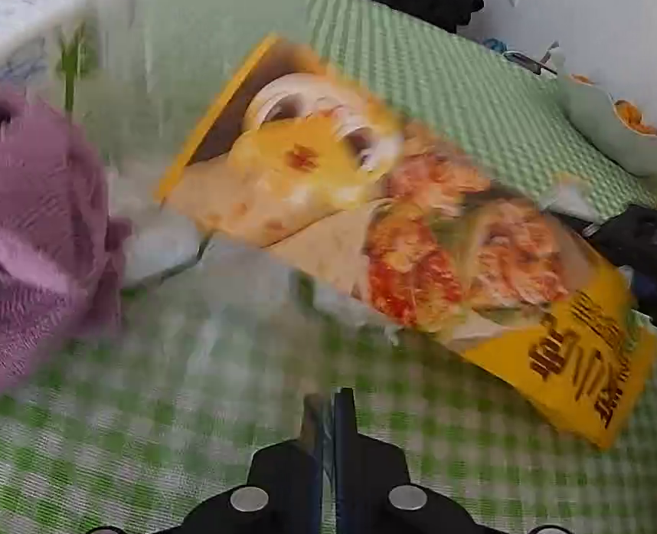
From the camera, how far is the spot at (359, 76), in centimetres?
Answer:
33 centimetres
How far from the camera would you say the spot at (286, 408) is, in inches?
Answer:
6 inches
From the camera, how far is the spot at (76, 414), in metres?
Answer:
0.12 metres
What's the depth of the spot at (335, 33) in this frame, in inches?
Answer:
15 inches
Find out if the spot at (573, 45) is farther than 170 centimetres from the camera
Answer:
No
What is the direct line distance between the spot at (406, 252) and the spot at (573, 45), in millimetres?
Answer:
1267 millimetres
